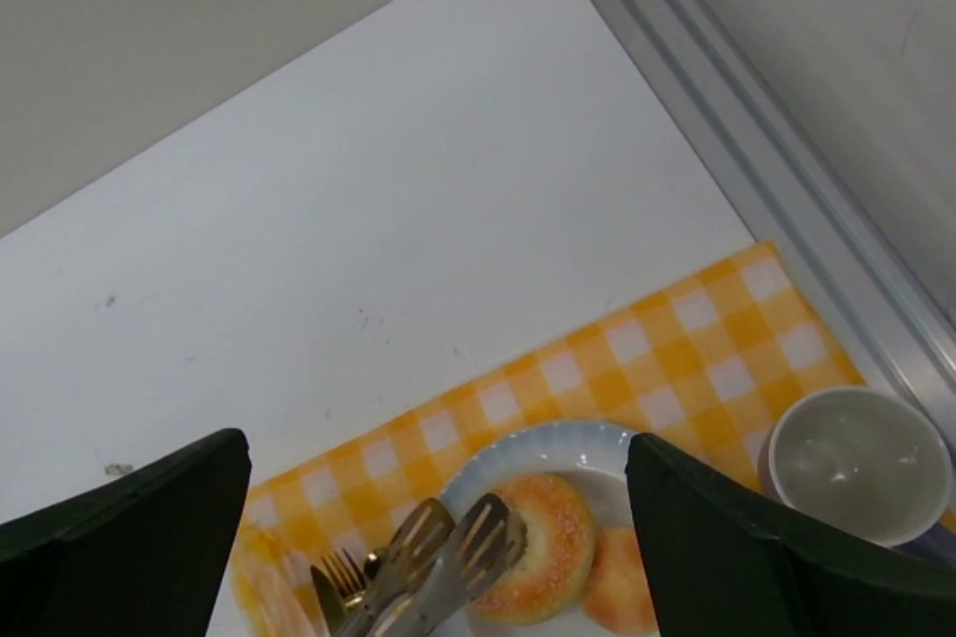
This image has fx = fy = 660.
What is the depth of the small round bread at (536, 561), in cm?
38.6
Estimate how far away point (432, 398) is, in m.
0.513
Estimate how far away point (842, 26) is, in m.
0.427
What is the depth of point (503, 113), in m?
0.568
